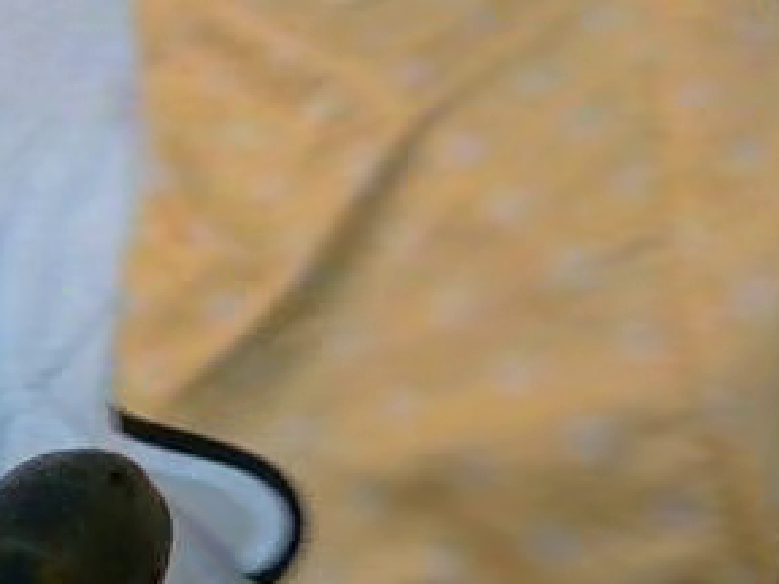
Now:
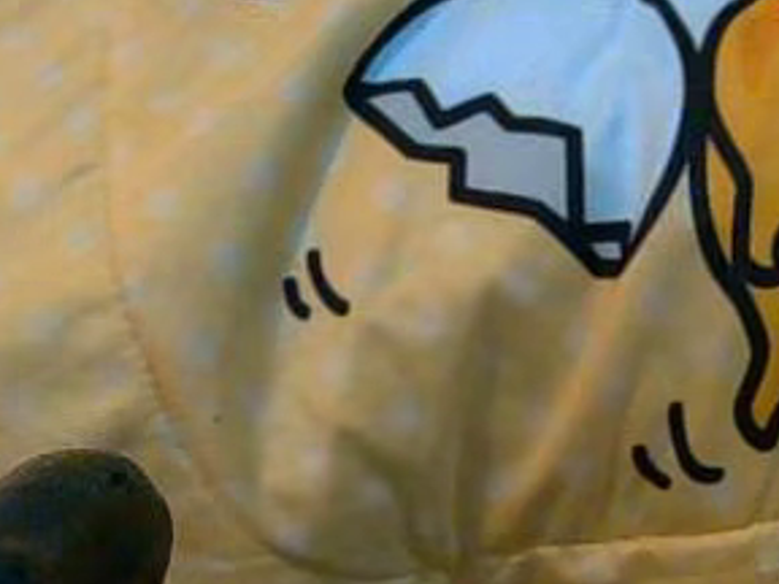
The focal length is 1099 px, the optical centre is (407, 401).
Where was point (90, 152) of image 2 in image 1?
[645, 223]
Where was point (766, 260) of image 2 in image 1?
out of view
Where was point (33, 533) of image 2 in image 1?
on the gripper
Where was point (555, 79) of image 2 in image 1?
out of view
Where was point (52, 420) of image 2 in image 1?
[595, 560]
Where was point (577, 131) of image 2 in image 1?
out of view
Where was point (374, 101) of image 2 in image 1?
out of view
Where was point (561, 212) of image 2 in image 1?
out of view
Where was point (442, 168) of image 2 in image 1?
out of view
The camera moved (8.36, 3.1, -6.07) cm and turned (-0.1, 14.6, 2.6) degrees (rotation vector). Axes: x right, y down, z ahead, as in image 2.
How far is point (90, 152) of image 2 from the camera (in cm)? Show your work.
Same point in image 1: (645, 223)
Lens distortion: small
With the camera's turn undone = (645, 223) rotated by (0.1, -14.6, -2.6) degrees = (353, 221)
Shift in x = 353 − 90 = 263 px
Pixels from centre = 353 − 407 = -54 px
Depth = (focal length × move right − pixels from centre × move ahead) / shift = (1099 × 8.36 − (-54) × (-6.07)) / 263 = (9187.64 − 327.78) / 263 = 8859.86 / 263 = 33.7 cm
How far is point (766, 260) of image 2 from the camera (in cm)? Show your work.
Same point in image 1: out of view, so can't triangulate
Depth by eye ≈ 31.0 cm
